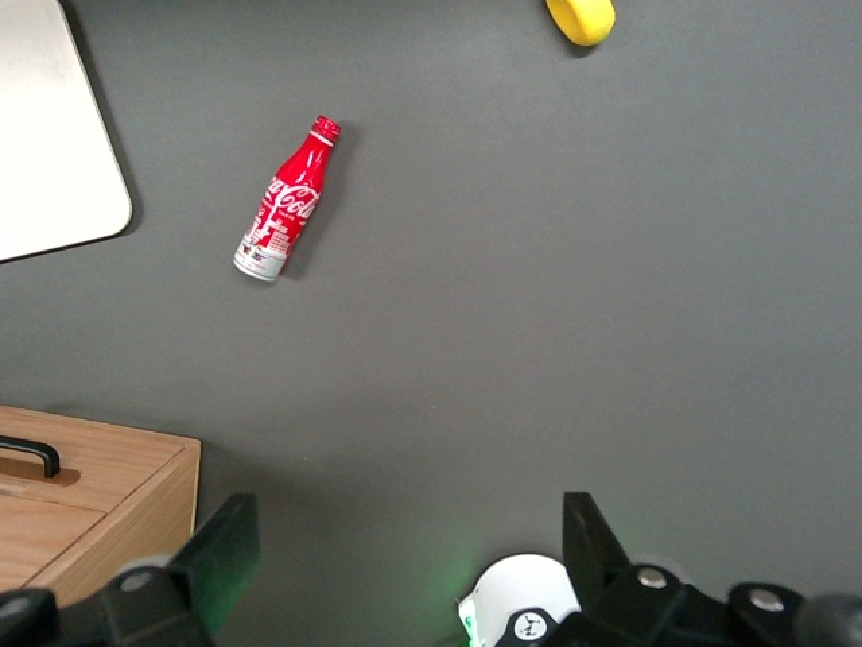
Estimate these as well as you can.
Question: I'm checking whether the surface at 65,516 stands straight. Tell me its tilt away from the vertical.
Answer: 3°

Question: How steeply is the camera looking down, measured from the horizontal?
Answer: 77°

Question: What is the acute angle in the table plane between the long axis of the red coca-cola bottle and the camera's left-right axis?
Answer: 59°

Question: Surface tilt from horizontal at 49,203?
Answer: 0°

